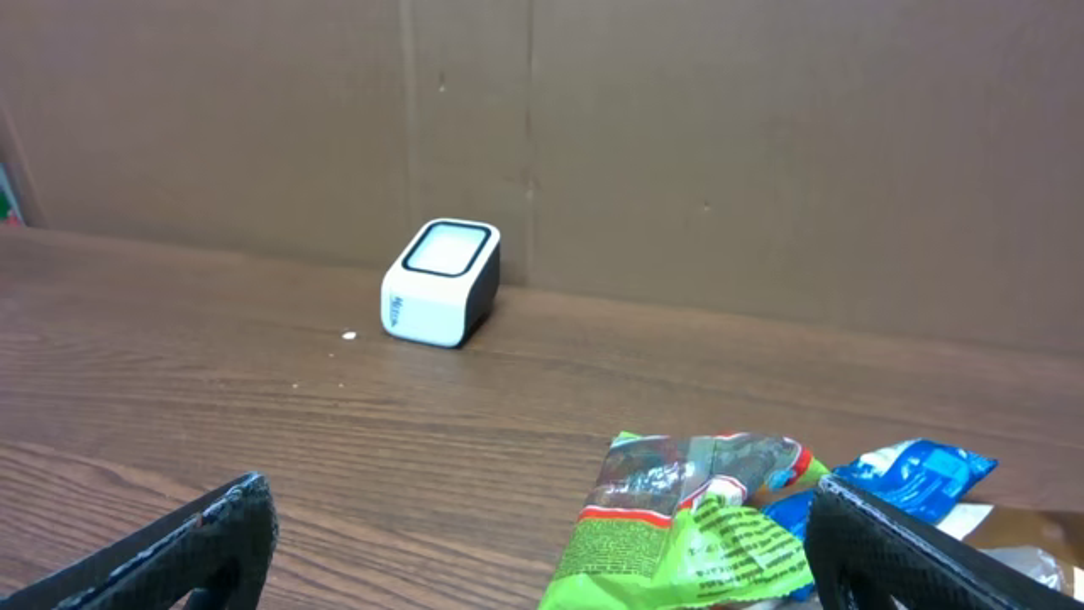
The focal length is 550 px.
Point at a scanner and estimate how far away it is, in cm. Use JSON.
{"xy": [441, 283], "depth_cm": 50.6}
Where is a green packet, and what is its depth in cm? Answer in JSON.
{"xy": [712, 526], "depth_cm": 24.5}
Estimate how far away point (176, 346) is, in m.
0.510
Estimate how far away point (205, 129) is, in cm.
70.2
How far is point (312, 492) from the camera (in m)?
0.347
